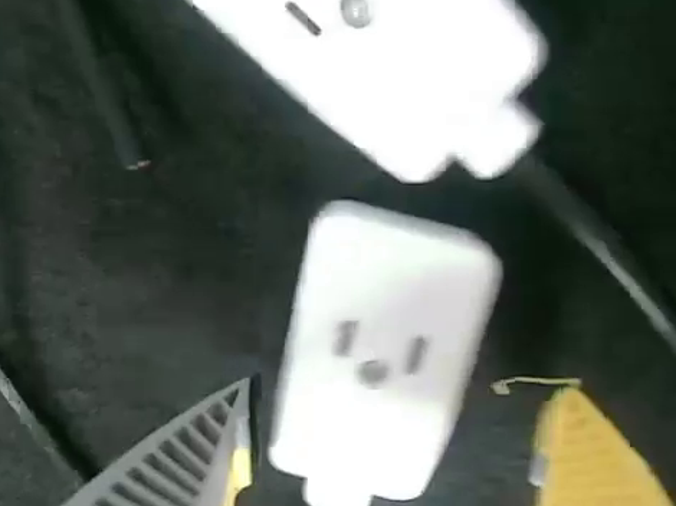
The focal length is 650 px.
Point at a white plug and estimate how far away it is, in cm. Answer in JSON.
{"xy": [396, 295], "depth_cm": 12.3}
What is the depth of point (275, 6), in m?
0.112
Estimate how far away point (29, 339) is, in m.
0.175
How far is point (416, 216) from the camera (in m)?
0.138
